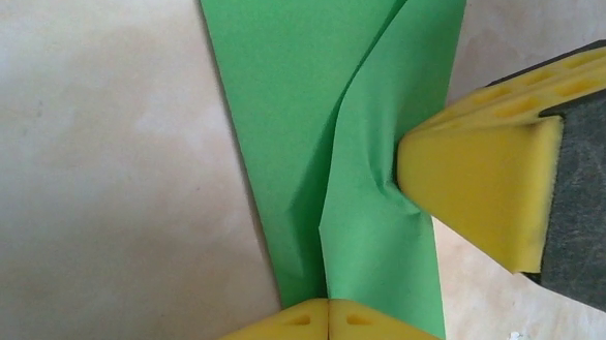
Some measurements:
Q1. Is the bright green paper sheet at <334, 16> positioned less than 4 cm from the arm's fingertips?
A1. Nope.

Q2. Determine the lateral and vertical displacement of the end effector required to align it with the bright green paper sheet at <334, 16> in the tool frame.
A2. Right by 0.1 cm and up by 6.3 cm.

